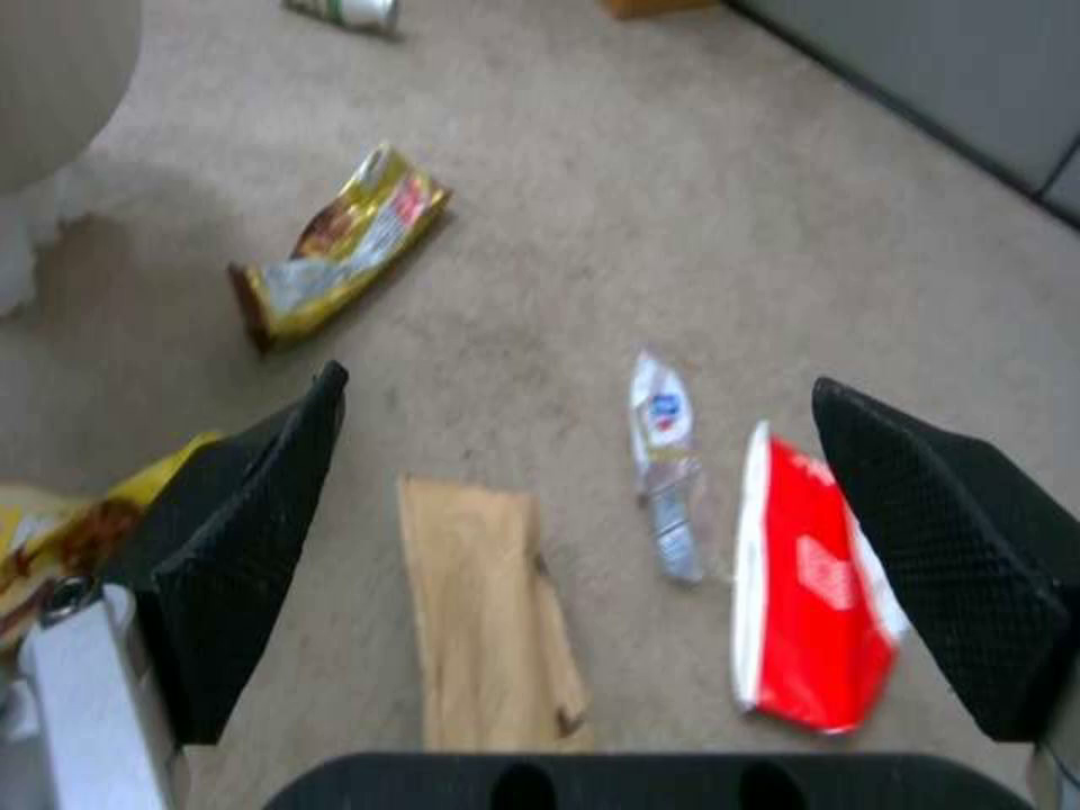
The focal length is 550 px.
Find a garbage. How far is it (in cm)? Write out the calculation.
Position in the image: (388, 204)
Opposite edges: (246, 319), (427, 174)
Span in pixels = sqrt((427 - 246)^2 + (319 - 174)^2) = 232 px
Real span ≈ 15.8 cm
Distance = focal length * real span / span in pixels = 550 * 15.8 / 232 = 37.5 cm
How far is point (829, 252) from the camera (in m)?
0.494
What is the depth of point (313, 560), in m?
0.256
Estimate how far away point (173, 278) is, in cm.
33.1
